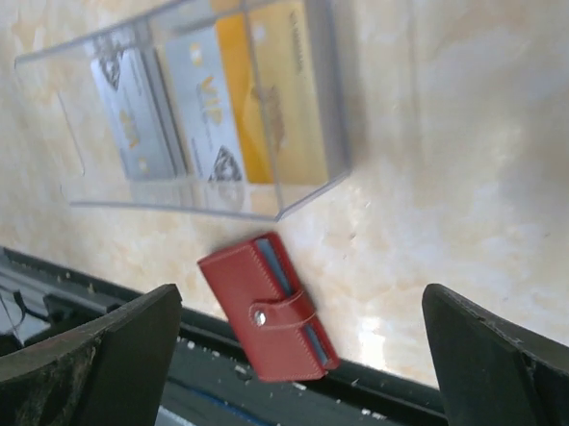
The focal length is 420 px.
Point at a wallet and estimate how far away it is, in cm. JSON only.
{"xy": [247, 271], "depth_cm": 28.1}
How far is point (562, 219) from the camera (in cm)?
17.5
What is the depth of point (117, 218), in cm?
38.2
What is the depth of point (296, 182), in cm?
22.0
